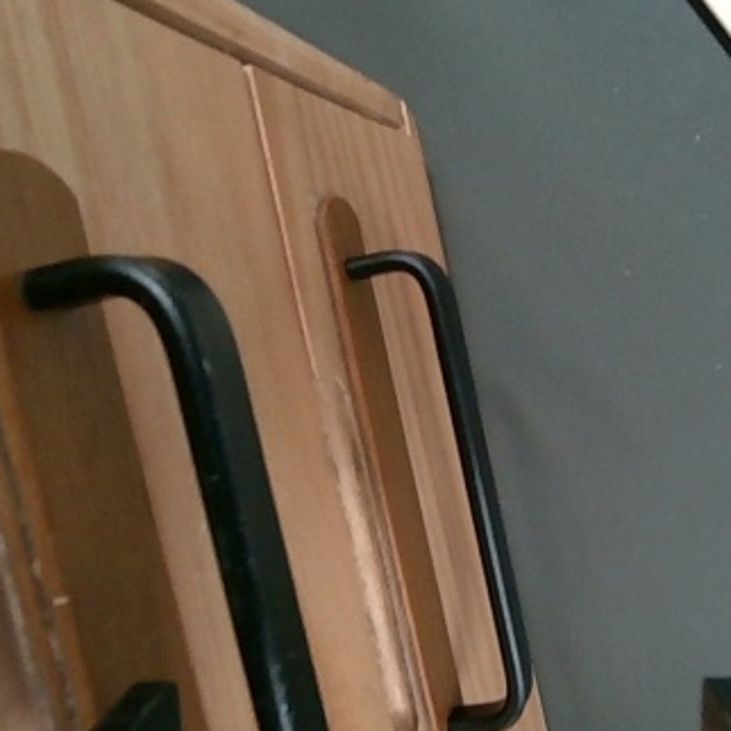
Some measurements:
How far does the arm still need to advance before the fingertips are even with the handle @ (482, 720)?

Roughly 5.5 inches.

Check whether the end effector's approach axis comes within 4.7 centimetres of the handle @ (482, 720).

No.

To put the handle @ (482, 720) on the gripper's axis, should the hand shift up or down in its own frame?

Down.

